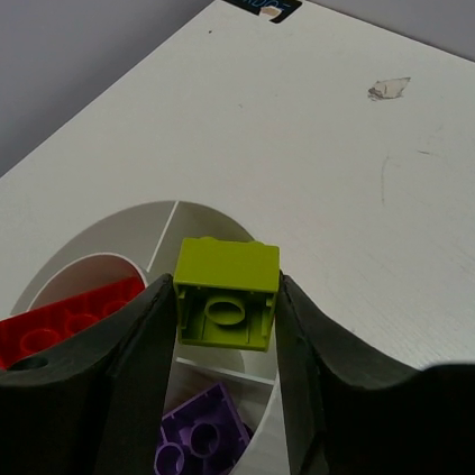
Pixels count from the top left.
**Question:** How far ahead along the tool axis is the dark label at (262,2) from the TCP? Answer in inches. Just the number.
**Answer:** 15.7

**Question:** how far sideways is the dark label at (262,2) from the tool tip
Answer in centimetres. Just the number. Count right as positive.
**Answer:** 2.1

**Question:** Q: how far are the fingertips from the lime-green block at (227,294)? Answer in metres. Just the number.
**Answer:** 0.016

